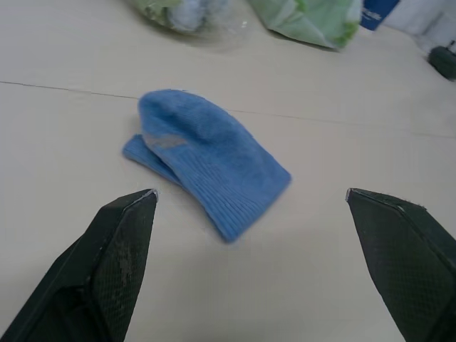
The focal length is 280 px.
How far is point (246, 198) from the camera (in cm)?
19.3
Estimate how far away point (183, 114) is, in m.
0.196
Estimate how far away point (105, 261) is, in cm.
6.1
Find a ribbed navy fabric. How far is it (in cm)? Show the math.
Position in the image: (192, 142)
Edges: (139, 103), (266, 210)
Size in pixels = √((266 - 139)² + (210 - 103)²) = 166 px
Actual size ≈ 11.8 cm
Depth = focal length × actual size / size in pixels = 280 × 11.8 / 166 = 19.9 cm
